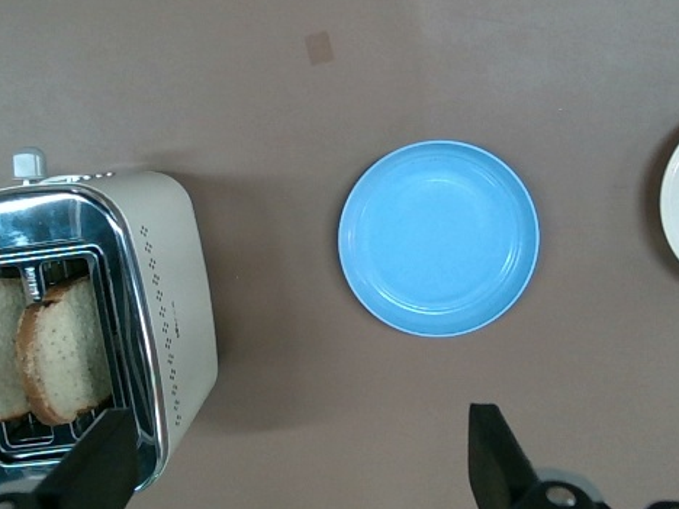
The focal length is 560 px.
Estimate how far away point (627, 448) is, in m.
0.60
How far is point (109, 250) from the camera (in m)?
0.41
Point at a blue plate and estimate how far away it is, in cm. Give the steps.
Location: (438, 237)
Edge pixels: (337, 239), (538, 239)
Size in pixels = 538 - 337 = 201 px
Physical size ≈ 20.2 cm
Distance from the camera = focal length × physical size / size in pixels = 560 × 20.2 / 201 = 56.3 cm
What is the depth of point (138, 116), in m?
0.58
